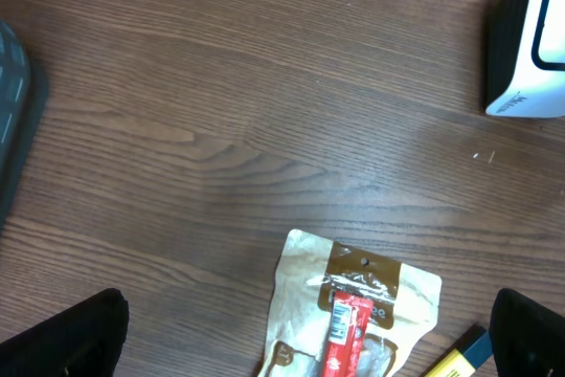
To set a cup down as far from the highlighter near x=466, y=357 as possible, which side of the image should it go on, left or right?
left

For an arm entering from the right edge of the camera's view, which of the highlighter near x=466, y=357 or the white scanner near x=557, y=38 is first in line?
the white scanner

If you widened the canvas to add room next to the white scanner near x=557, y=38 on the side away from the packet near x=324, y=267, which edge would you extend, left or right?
right

